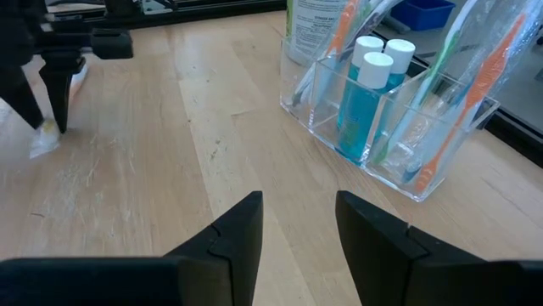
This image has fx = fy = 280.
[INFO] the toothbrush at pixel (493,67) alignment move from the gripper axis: right 13 cm, up 5 cm
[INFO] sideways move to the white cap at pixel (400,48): right 9 cm
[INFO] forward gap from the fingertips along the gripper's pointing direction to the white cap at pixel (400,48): 14 cm
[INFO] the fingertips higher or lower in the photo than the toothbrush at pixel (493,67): lower
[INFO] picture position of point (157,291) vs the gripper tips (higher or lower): lower
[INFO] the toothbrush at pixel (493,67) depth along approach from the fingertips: 9 cm
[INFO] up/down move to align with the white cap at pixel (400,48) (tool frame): up 6 cm
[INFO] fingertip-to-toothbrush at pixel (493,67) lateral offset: right 13 cm
